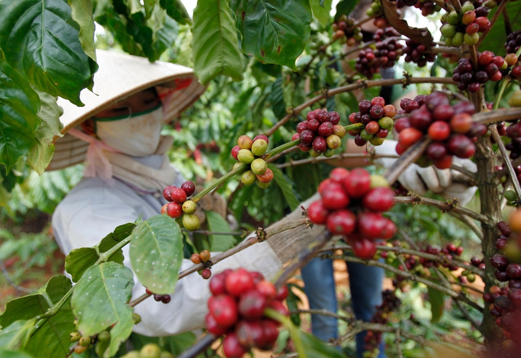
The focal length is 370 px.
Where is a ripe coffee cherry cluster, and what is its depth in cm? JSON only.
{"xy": [355, 209], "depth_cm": 25.6}
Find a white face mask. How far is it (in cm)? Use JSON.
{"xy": [132, 132], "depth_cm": 77.8}
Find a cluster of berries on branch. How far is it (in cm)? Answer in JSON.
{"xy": [440, 130], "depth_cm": 25.3}
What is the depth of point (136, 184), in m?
0.798
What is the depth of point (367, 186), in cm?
24.8
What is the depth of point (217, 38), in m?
0.513
